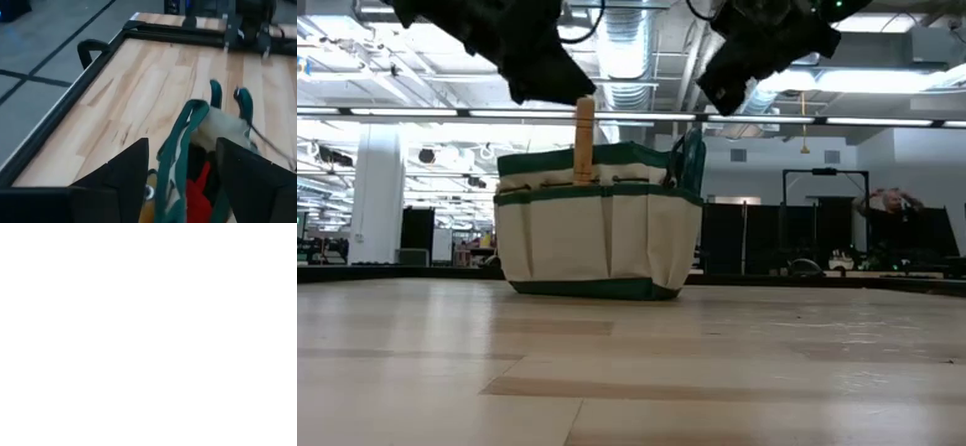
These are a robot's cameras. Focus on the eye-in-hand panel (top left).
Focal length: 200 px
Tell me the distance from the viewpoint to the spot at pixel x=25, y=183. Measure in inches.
14.2
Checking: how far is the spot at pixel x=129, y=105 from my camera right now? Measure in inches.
18.4
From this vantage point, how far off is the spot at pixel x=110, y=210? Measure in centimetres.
5.3
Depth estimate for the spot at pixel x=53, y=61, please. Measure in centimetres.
219.9
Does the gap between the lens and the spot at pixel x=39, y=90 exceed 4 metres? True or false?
False
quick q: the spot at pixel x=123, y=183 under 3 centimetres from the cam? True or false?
False
